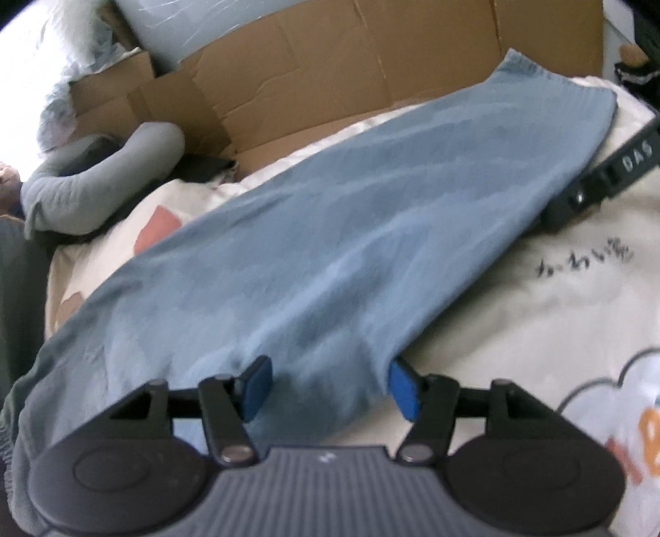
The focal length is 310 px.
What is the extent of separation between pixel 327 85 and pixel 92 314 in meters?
0.462

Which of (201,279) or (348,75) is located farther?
(348,75)

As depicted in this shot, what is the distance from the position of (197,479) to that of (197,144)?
0.485m

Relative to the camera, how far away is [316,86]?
0.426 meters

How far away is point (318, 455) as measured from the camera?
2.36 inches

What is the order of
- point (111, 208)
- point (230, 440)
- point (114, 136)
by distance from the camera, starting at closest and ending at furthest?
point (230, 440) < point (111, 208) < point (114, 136)

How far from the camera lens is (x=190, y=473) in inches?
1.95

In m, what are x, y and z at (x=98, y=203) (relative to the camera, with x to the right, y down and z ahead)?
(-0.280, -0.095, 0.286)

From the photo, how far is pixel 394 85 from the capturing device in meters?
0.422

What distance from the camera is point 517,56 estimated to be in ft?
1.030

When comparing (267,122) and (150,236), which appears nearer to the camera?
(150,236)

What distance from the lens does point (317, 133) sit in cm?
42.1

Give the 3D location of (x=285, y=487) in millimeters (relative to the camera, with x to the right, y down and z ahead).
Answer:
(-9, 39, 50)

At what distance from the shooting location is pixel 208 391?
0.088 metres

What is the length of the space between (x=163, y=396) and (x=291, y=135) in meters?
0.441

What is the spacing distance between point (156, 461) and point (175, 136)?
0.405 meters

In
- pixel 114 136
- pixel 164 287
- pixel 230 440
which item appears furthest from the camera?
pixel 114 136

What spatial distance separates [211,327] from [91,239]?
0.292 m

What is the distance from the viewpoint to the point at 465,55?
0.358 m

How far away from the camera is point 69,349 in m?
0.237

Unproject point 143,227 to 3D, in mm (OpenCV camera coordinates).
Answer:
(-197, -58, 279)

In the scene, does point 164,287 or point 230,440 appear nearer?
point 230,440
